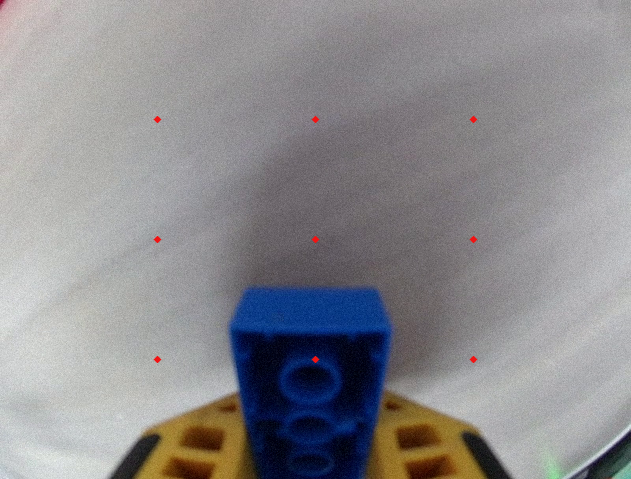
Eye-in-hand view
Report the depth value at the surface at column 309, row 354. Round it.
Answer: about 6 cm
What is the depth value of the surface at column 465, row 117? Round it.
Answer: about 8 cm
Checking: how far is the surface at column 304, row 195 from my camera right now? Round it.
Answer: about 9 cm
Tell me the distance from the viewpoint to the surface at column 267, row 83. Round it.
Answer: about 8 cm
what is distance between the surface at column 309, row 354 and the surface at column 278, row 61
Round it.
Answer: about 7 cm
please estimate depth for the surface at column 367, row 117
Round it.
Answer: about 8 cm
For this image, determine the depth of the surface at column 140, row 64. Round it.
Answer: about 8 cm
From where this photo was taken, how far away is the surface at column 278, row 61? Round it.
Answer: about 8 cm
